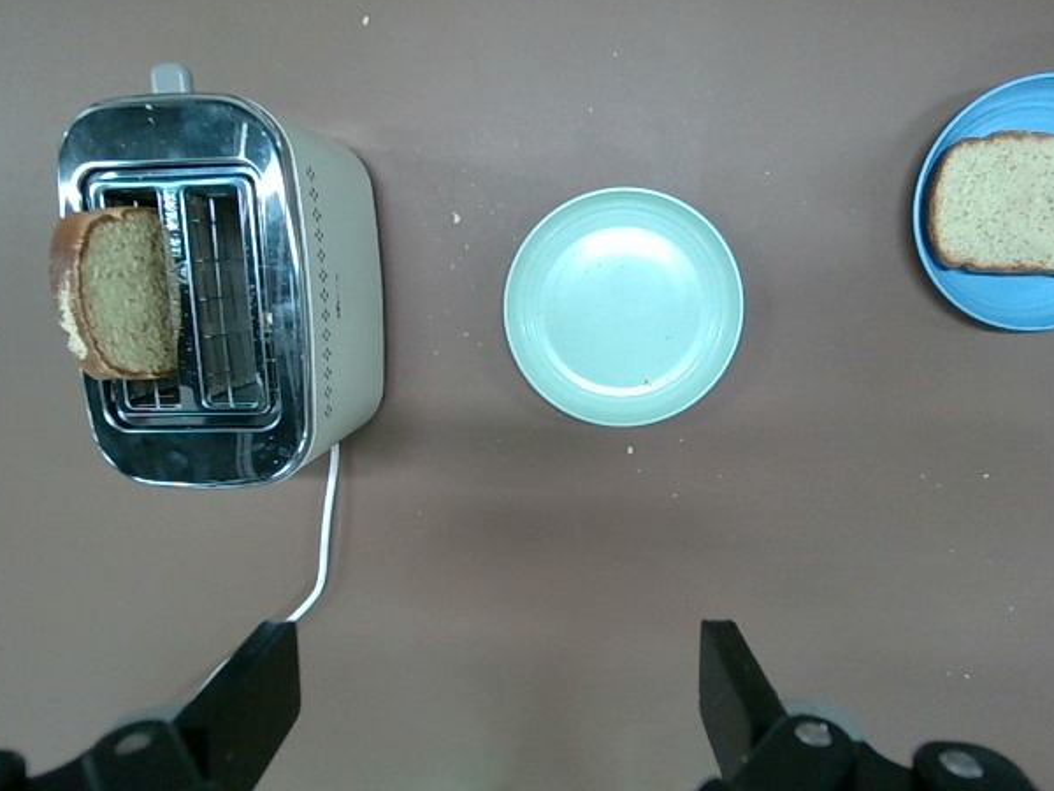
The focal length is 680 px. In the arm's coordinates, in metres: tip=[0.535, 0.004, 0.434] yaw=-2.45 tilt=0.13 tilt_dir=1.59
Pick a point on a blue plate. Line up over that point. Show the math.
Blue plate: pixel (622, 294)
Spot straight below the gripper: (572, 355)
Error right in the image ≈ 0.044 m
Error up in the image ≈ 0.051 m
Image right, in the arm's axes = (cos(yaw), sin(yaw)) = (cos(-2.45), sin(-2.45)) = (-0.770, -0.638)
Image up, in the arm's axes = (-sin(yaw), cos(yaw)) = (0.638, -0.770)
Move = error right × image right + error up × image up = 0.044 × (-0.770, -0.638) + 0.051 × (0.638, -0.770) = (-0.001, -0.067) m
New position = tip + move = (0.535, 0.004) + (-0.001, -0.067) = (0.534, -0.063) m
Length of the move = √((-0.001)² + (-0.067)²) = 0.067 m
Already lined up (within 0.02 m)? 0.067 ≥ 0.02, so no
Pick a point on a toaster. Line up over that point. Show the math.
Toaster: pixel (264, 206)
Spot straight below the gripper: (572, 355)
Error right in the image ≈ -0.180 m
Error up in the image ≈ 0.121 m
Image right, in the arm's axes = (cos(yaw), sin(yaw)) = (cos(-2.45), sin(-2.45)) = (-0.770, -0.638)
Image up, in the arm's axes = (-sin(yaw), cos(yaw)) = (0.638, -0.770)
Move = error right × image right + error up × image up = -0.180 × (-0.770, -0.638) + 0.121 × (0.638, -0.770) = (0.216, 0.022) m
New position = tip + move = (0.535, 0.004) + (0.216, 0.022) = (0.751, 0.026) m
Length of the move = √(0.216² + 0.022²) = 0.217 m
Already lined up (within 0.02 m)? 0.217 ≥ 0.02, so no
